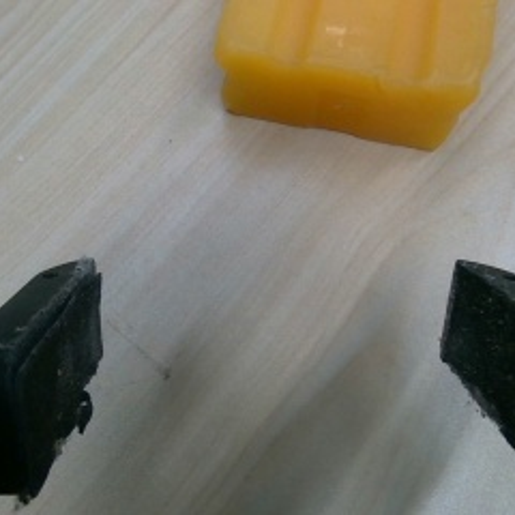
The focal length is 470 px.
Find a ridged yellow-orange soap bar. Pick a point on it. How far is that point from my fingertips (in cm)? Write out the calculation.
Where the fingertips would meet: at (274, 284), depth ≈ 11.2 cm
Ridged yellow-orange soap bar: at (363, 69), depth ≈ 11.8 cm
Forward = object depth - fingertip depth = 11.8 - 11.2 = 0.6 cm
Right of the fingertips ≈ 2.3 cm
Down from the fingertips ≈ -5.4 cm
Straight-line distance = sqrt(forward^2 + right^2 + down^2) = sqrt(0.6^2 + 2.3^2 + (-5.4)^2) = 5.9 cm
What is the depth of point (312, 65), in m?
0.119
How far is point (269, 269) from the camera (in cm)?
13.4
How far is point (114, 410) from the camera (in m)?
0.125
